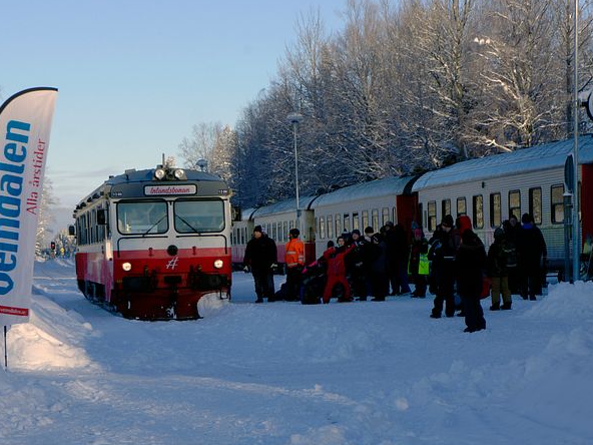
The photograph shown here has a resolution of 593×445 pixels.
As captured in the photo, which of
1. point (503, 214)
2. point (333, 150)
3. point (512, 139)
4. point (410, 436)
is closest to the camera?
point (410, 436)

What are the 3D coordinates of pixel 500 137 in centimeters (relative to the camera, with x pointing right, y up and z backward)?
(845, 351, -4310)

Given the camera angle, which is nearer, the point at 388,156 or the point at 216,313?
the point at 216,313

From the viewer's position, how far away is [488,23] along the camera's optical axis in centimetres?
4490

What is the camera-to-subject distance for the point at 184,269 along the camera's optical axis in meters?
19.7

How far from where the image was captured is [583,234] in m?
22.4

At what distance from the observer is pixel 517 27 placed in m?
42.4

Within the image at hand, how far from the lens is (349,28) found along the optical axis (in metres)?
59.2

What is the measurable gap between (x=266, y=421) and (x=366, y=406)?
99cm

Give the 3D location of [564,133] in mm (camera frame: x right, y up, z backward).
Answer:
(10797, 3572, -41864)

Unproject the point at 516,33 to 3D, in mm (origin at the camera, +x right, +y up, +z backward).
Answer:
(8972, 7705, -42420)

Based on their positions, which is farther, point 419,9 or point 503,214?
point 419,9

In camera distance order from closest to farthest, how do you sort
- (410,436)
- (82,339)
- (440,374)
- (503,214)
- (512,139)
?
(410,436)
(440,374)
(82,339)
(503,214)
(512,139)

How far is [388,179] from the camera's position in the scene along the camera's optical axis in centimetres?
3536

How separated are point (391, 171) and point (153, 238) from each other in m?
32.3

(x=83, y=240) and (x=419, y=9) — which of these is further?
(x=419, y=9)

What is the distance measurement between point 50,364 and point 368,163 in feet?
138

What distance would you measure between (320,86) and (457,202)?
120 feet

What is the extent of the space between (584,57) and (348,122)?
16902 mm

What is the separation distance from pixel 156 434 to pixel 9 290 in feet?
17.3

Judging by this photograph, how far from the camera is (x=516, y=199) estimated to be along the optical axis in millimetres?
25180

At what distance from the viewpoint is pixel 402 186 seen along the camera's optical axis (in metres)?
32.9

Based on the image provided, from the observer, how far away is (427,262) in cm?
2344
